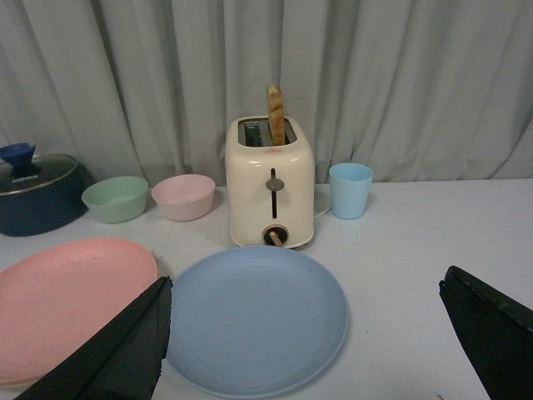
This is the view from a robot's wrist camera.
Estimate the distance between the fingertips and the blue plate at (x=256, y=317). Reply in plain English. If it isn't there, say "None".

Measured from the fingertips, the blue plate at (x=256, y=317) is 0.332 m away.

